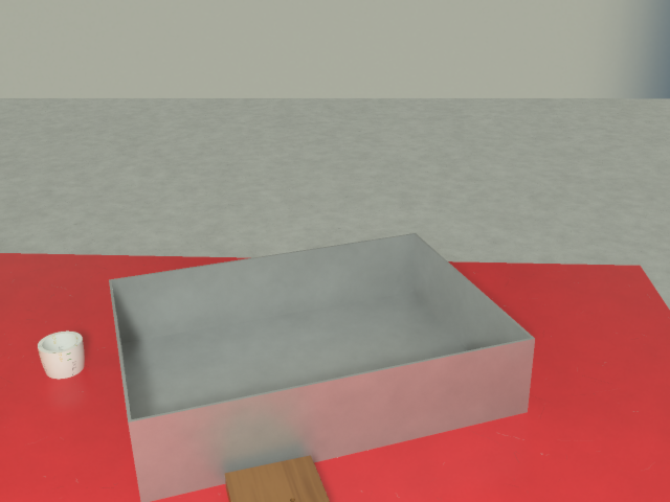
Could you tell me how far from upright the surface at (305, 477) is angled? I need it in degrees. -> 90
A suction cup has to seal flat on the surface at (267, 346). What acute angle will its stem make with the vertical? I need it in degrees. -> 0
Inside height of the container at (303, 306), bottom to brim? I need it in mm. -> 84
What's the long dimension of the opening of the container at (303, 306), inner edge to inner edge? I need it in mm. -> 379
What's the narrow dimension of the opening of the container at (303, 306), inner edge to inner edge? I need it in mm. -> 277
